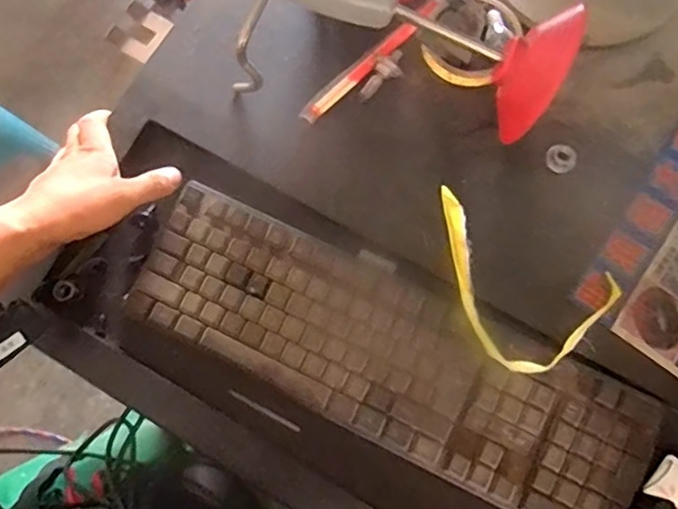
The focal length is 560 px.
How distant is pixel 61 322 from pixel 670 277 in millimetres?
504

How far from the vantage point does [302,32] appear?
0.513m

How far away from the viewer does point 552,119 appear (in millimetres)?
501

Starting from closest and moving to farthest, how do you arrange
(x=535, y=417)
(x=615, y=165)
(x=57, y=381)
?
1. (x=535, y=417)
2. (x=615, y=165)
3. (x=57, y=381)

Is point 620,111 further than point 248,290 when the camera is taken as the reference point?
Yes

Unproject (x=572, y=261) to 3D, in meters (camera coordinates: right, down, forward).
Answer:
(0.192, 0.005, 0.469)

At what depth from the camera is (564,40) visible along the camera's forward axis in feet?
1.306

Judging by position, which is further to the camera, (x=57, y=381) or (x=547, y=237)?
(x=57, y=381)

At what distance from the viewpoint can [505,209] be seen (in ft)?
1.584

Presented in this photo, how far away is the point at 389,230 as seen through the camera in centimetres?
47.9

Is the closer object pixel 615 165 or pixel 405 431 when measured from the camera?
pixel 405 431

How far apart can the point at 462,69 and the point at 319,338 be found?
0.269 meters

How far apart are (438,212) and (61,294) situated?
12.81 inches

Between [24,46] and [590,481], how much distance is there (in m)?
1.759

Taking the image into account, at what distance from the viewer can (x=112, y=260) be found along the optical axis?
0.491 metres

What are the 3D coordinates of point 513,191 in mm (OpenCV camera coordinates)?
(150, -55, 486)

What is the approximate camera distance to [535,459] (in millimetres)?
437

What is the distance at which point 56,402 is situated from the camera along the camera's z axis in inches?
54.63

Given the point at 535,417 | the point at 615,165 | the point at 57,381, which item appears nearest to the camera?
the point at 535,417

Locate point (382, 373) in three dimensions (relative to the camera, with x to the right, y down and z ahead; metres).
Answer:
(0.034, 0.094, 0.451)

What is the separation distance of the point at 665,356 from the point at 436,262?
0.192 metres

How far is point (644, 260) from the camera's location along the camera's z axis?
473 mm

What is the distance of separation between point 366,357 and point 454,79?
0.842 ft
